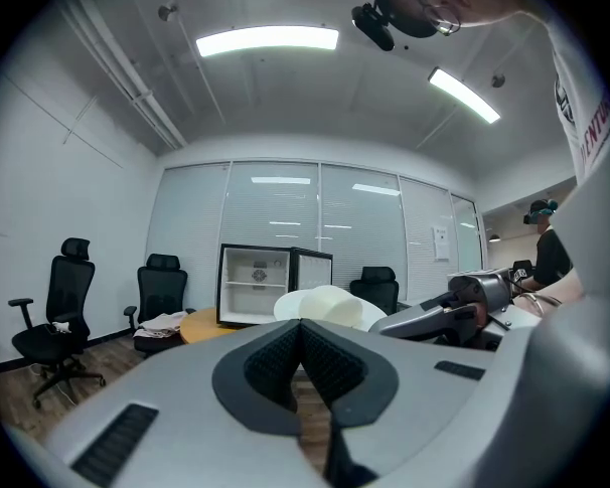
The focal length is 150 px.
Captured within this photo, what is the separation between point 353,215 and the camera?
5.246ft

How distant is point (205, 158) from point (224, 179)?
499 mm

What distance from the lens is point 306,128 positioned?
1.75 m

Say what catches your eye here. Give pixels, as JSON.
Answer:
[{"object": "plate", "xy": [289, 307]}]

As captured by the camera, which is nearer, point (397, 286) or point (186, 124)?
point (397, 286)

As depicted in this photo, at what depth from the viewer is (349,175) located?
168.6 cm

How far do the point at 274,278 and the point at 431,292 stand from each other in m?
1.90

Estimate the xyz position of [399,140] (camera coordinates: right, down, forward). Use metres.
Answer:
(1.437, -1.575, 1.847)

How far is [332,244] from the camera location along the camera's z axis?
5.010 feet

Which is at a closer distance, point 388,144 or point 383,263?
point 383,263

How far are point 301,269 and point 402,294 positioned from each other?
1383 mm

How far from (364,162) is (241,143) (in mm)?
1603

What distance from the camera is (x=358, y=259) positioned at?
5.000ft

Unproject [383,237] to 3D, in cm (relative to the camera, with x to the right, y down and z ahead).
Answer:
(86.6, -6.8, 158.7)

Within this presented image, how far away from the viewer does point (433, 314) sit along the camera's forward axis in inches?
4.13

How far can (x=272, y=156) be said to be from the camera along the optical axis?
1.66 m

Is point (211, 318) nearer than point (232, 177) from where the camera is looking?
Yes

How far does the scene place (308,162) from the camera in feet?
5.47
